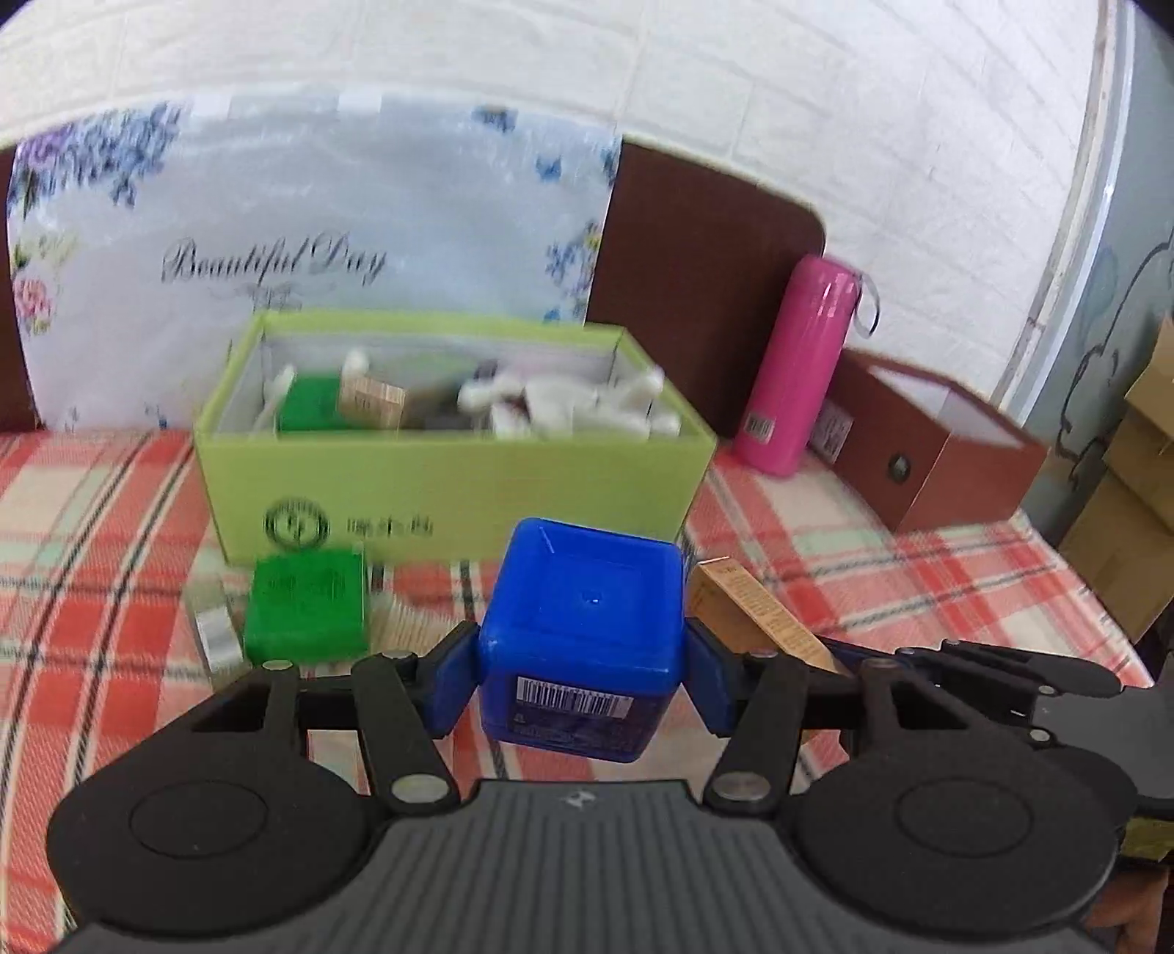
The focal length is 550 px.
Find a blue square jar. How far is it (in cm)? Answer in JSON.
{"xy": [587, 624], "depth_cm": 13.0}
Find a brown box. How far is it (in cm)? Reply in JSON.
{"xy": [932, 446], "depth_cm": 38.8}
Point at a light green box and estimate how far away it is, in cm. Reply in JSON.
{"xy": [455, 483], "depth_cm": 26.8}
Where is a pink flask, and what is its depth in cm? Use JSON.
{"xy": [795, 366], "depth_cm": 42.2}
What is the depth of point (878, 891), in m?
0.038
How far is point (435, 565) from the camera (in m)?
0.302
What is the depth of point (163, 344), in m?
0.312
